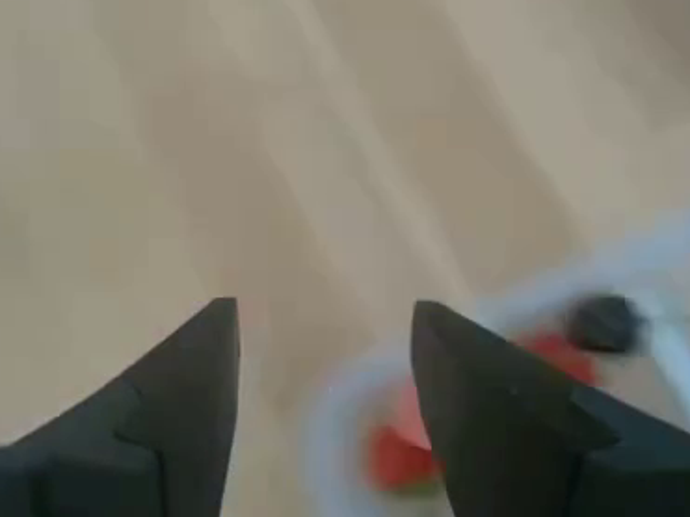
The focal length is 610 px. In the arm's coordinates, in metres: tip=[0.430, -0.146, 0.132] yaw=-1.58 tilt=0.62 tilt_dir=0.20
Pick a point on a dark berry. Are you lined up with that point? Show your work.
Dark berry: pixel (601, 318)
Where the gripper would land if lowered vertically: (344, 373)
Offset right in the picture ≈ 0.091 m
Offset up in the picture ≈ 0.018 m
Picture right, in the arm's axes = (cos(yaw), sin(yaw)) = (cos(-1.58), sin(-1.58)) = (-0.009, -1.000)
Picture up, in the arm's axes = (-sin(yaw), cos(yaw)) = (1.000, -0.009)
Move = offset right * picture right + offset up * picture up = 0.091 * (-0.009, -1.000) + 0.018 * (1.000, -0.009) = (0.017, -0.091) m
Goal = tip + move = (0.430, -0.146) + (0.017, -0.091) = (0.447, -0.237) m
Distance to move = sqrt(0.017^2 + (-0.091)^2) = 0.093 m
Lined up (within 0.02 m)? 0.093 >= 0.02, so no
